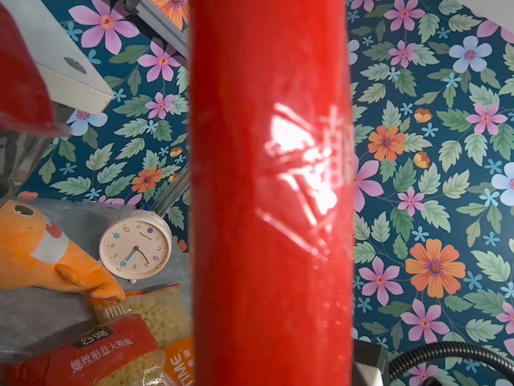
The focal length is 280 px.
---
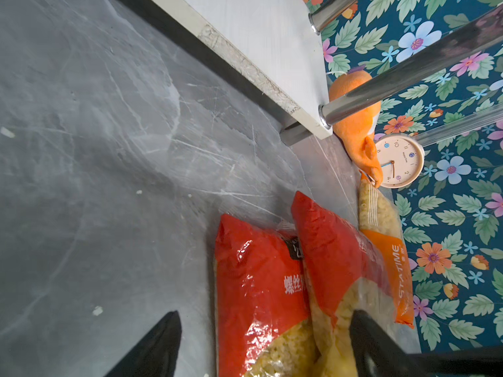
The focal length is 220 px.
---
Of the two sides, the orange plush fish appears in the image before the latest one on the left.
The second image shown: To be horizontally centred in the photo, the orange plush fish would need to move left.
